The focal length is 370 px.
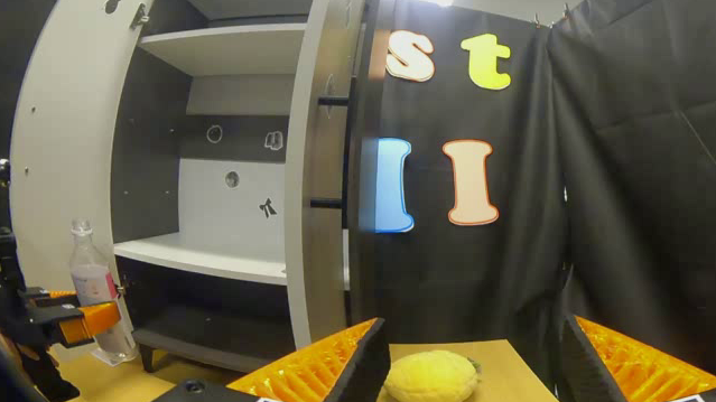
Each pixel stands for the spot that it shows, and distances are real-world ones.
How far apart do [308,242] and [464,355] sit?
824 mm

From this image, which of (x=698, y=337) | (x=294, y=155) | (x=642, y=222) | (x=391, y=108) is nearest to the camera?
(x=294, y=155)

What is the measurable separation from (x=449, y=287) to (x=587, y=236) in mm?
465

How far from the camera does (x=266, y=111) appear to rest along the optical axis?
87.9 centimetres

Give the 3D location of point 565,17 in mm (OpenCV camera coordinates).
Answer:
(725, -788, 993)

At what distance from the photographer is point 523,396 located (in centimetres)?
63.5

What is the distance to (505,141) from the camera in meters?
1.098

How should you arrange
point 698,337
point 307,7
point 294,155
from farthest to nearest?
point 307,7
point 698,337
point 294,155

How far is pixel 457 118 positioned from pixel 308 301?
0.951 metres

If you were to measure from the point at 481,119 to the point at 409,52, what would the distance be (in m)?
0.361

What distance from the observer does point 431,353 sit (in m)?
0.706

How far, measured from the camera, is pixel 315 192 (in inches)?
13.25

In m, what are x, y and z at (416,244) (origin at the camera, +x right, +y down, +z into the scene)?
(0.171, 0.150, 1.056)

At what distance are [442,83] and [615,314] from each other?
3.249ft

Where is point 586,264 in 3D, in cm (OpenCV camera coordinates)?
(67.8, 24.2, 90.8)

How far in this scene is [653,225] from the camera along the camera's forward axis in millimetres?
628

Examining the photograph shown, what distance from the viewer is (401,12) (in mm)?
1118

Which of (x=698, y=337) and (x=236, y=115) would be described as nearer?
(x=698, y=337)

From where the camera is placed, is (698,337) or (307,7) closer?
(698,337)

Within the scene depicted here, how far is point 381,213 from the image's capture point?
3.196ft

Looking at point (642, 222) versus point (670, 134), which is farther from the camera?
point (642, 222)

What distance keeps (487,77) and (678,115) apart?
70.6 centimetres

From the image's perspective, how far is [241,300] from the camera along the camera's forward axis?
84.1cm
